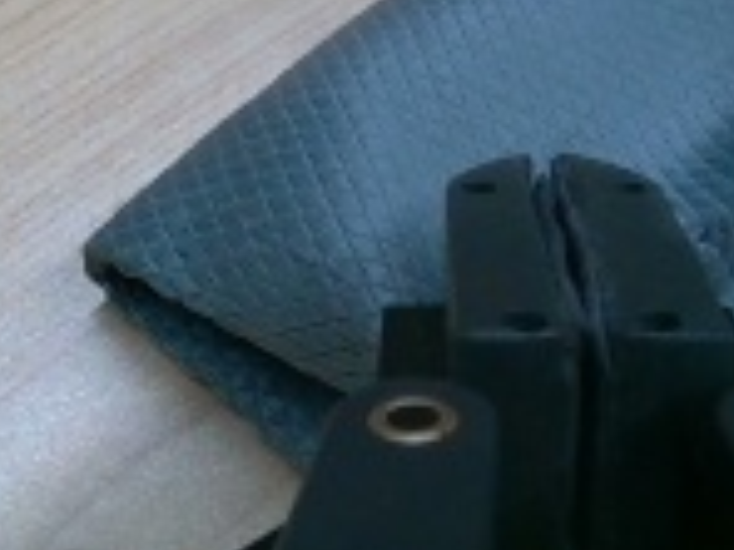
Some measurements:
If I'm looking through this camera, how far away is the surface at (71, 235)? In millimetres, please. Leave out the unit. 144
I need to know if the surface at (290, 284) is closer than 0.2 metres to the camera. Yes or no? Yes
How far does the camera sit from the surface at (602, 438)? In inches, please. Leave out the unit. 3.0
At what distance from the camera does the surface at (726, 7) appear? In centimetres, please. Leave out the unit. 13.2
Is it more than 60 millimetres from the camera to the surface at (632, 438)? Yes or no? Yes
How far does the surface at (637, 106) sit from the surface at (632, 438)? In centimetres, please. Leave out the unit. 5.8
